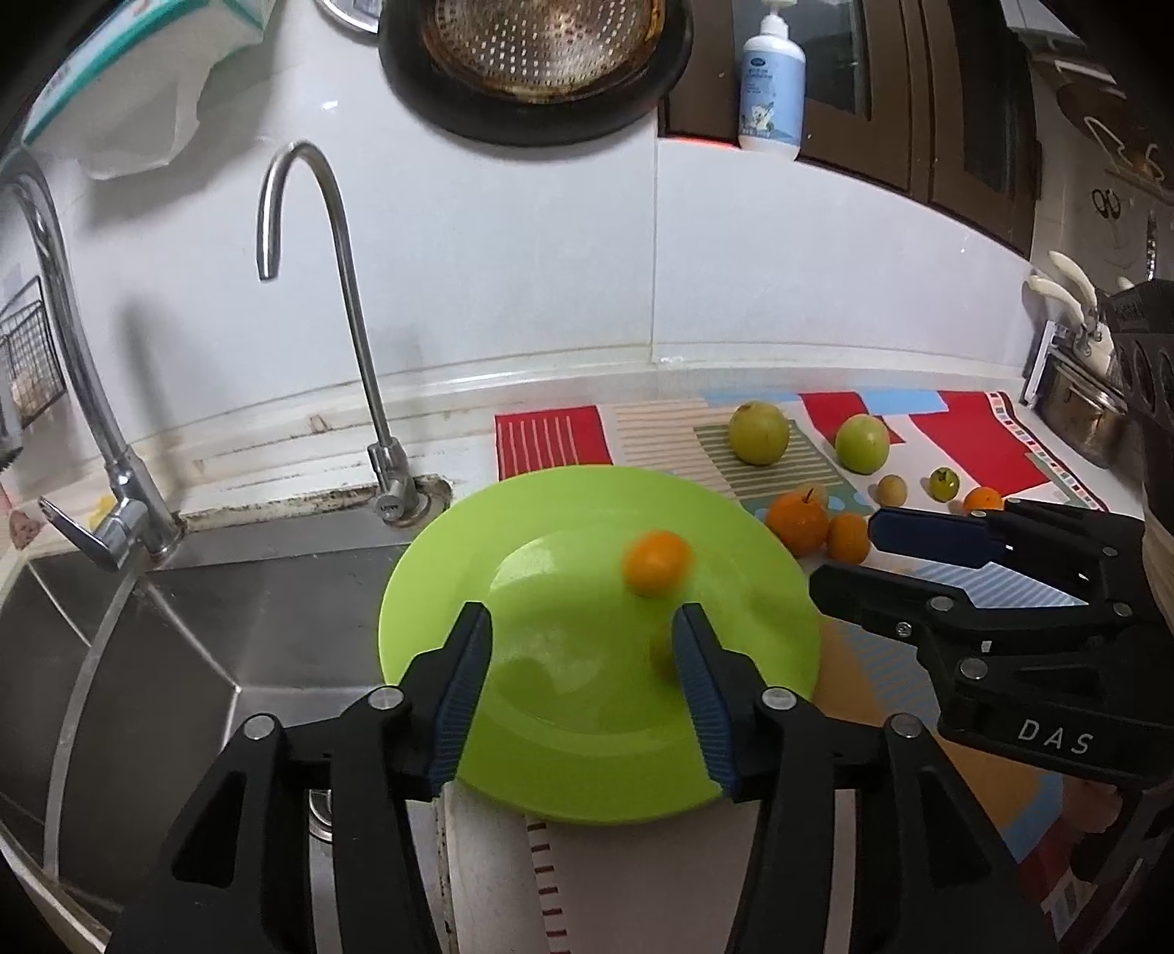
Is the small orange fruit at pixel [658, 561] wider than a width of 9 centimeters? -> No.
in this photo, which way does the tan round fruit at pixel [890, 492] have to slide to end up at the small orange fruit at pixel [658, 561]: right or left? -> left
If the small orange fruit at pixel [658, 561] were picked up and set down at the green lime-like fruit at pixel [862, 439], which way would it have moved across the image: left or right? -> right
